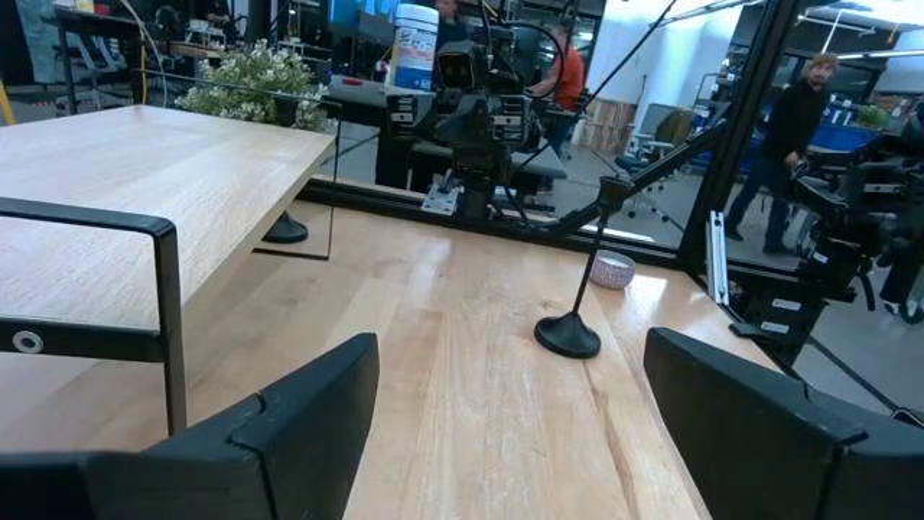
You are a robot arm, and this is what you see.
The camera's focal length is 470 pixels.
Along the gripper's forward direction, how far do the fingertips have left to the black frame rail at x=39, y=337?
0.022 m

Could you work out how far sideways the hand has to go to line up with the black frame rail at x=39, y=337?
0.134 m to the left

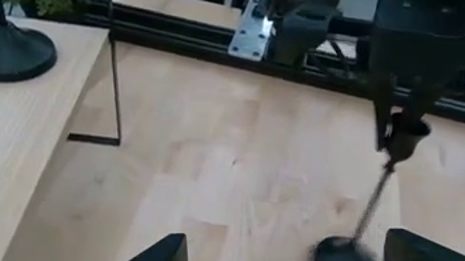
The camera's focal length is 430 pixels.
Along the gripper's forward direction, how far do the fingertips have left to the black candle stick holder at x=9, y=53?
0.244 m

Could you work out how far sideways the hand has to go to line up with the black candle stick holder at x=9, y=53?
0.191 m to the left

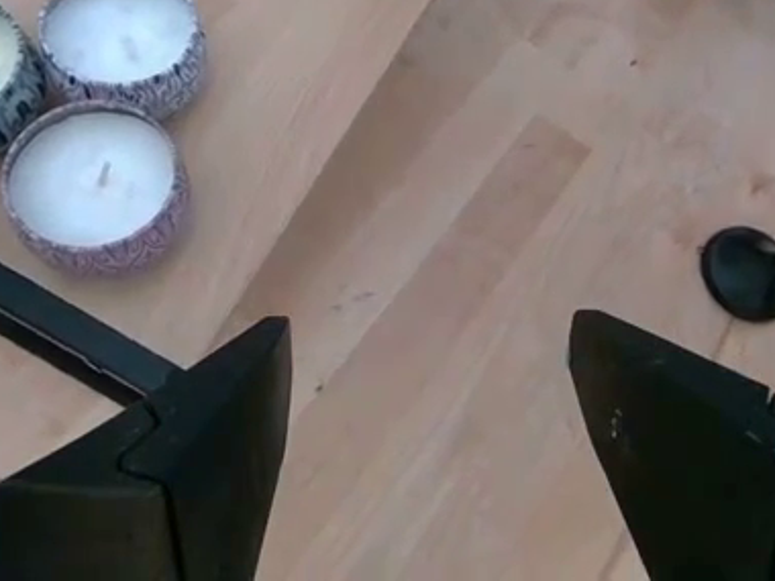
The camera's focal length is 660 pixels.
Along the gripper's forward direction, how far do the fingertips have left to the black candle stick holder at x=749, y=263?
0.315 m

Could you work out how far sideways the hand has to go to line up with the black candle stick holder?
0.250 m to the right

